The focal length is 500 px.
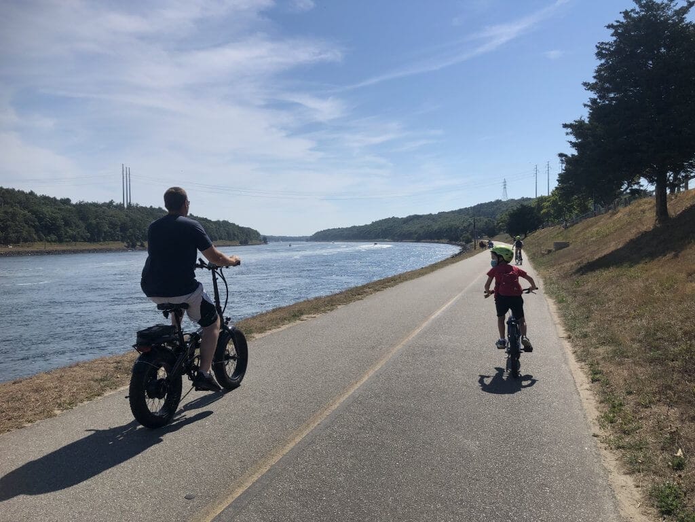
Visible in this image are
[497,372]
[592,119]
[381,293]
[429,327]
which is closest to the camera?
[497,372]

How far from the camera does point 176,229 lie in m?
4.71

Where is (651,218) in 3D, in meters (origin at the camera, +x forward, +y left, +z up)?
(24.81, -15.25, 2.12)

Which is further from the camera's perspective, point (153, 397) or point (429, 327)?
point (429, 327)

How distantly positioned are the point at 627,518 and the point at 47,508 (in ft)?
12.3

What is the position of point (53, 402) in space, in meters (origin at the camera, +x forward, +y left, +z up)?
(5.50, 3.26, -1.57)

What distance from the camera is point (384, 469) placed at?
3787 millimetres

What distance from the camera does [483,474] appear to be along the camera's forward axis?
3.71m

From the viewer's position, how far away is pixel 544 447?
13.8ft

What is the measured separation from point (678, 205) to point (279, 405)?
25.5 meters

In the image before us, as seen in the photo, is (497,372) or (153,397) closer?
(153,397)

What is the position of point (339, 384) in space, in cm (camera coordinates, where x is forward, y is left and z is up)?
(611, 10, -152)

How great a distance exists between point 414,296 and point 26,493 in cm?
1403

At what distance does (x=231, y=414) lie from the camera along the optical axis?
4988 millimetres

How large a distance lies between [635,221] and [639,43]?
1026 cm

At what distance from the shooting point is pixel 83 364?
8.21 metres

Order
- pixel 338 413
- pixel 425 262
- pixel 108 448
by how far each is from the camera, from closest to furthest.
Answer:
pixel 108 448, pixel 338 413, pixel 425 262

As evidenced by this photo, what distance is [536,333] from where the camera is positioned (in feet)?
32.1

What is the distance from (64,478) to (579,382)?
18.9 feet

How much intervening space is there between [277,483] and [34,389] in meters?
4.46

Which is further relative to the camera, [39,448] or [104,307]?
[104,307]

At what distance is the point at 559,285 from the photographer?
1806cm

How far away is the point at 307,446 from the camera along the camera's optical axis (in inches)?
165
